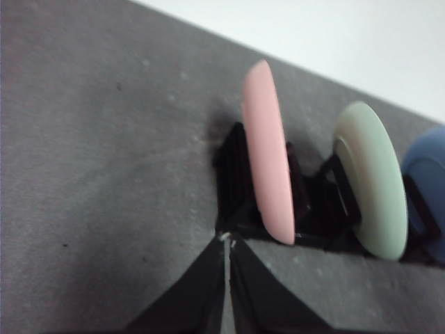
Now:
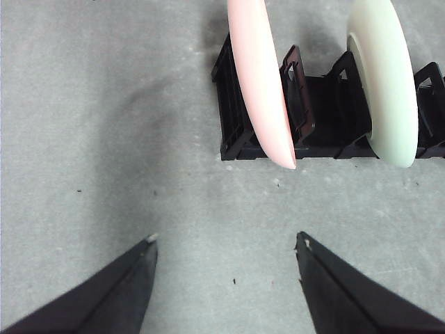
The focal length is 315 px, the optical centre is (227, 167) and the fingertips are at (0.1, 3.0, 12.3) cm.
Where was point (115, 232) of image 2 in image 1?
[94, 295]
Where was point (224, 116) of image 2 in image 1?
[223, 195]
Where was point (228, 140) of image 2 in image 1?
[225, 215]
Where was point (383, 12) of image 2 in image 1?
[371, 121]
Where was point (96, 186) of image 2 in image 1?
[84, 244]
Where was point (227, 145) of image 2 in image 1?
[224, 219]
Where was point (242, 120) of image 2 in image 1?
[243, 191]
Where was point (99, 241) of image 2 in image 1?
[73, 303]
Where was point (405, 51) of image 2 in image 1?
[393, 153]
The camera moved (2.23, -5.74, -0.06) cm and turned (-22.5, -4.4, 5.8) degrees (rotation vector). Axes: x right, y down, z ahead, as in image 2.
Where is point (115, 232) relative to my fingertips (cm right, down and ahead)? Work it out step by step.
In image 1: (94, 295)
Lens distortion: small
With the camera's turn undone = (94, 295) rotated by (22.5, 4.4, -5.8) degrees = (137, 174)
Parallax in y = 174 - 232 = -58 px
Pixels from centre = 174 - 167 = 7 px
Depth = (focal length * move down - pixels from centre * move ahead) / parallax = (315 * (-5.74) - 7 * (-0.06)) / (-58) = (-1808.1 - (-0.42)) / (-58) = -1807.68 / (-58) = 31.2 cm
Right of the camera = (x - centre x) * depth / focal length = (115 - 227) * 31.2 / 315 = -11.1 cm
Down from the camera = (y - centre y) * depth / focal length = (232 - 167) * 31.2 / 315 = 6.4 cm
Offset = (right, down, depth) - fingertips = (-11.1, 6.4, 31.2) - (0.1, 3.0, 12.3) = (-11.2, 3.4, 18.9) cm
Would closing now pinch that exact spot? no
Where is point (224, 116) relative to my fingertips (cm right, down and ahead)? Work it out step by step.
In image 1: (223, 195)
Lens distortion: small
With the camera's turn undone = (223, 195) rotated by (22.5, 4.4, -5.8) degrees = (244, 67)
Parallax in y = 67 - 116 = -49 px
Pixels from centre = 67 - 167 = -100 px
Depth = (focal length * move down - pixels from centre * move ahead) / parallax = (315 * (-5.74) - (-100) * (-0.06)) / (-49) = (-1808.1 - 6) / (-49) = -1814.1 / (-49) = 37.0 cm
Right of the camera = (x - centre x) * depth / focal length = (224 - 227) * 37.0 / 315 = -0.4 cm
Down from the camera = (y - centre y) * depth / focal length = (116 - 167) * 37.0 / 315 = -6.0 cm
Offset = (right, down, depth) - fingertips = (-0.4, -6.0, 37.0) - (0.1, 3.0, 12.3) = (-0.5, -9.0, 24.7) cm
Would closing now pinch that exact spot? no
